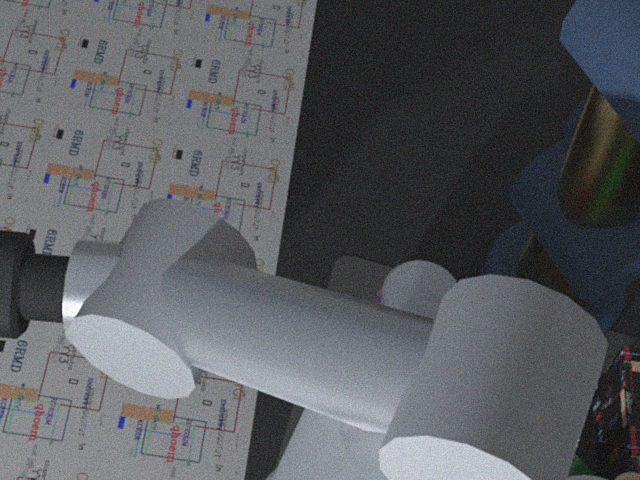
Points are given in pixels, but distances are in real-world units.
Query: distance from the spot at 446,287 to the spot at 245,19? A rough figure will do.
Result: 4 feet
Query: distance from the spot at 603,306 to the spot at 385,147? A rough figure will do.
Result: 1 foot
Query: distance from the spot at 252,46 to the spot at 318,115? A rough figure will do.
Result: 3 feet
